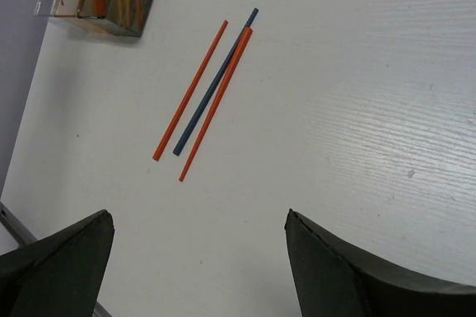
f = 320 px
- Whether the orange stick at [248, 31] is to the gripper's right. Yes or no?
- Yes
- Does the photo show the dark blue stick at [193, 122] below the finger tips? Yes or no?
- No
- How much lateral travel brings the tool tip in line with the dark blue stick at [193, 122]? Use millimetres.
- Left: 18 millimetres
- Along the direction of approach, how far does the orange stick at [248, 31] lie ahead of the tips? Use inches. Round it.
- 11 inches
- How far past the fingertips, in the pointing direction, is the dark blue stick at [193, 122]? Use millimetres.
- 216 millimetres
